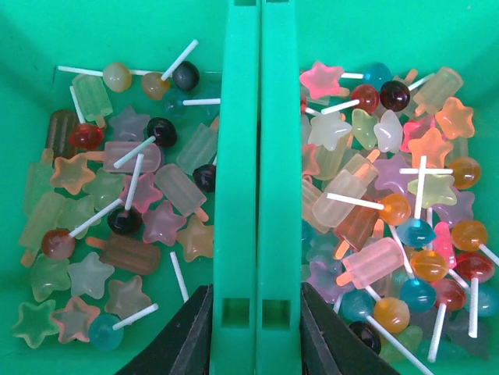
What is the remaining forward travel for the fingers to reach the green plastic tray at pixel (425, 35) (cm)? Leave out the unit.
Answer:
8.1
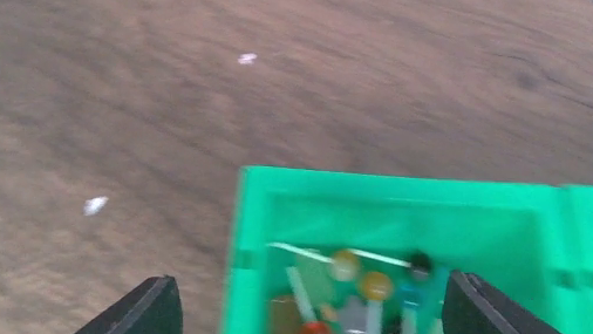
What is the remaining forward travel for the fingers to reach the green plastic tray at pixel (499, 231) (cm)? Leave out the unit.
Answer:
8.4
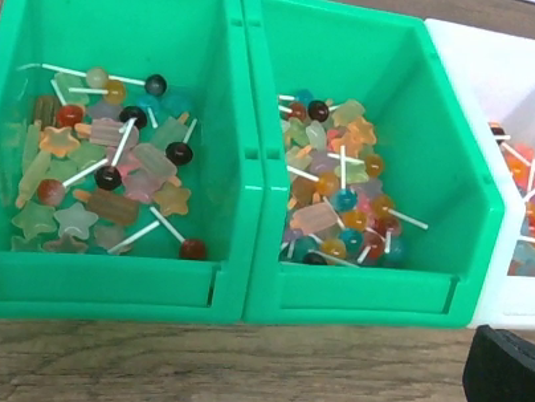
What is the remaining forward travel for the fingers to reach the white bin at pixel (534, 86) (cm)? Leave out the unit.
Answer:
28.6
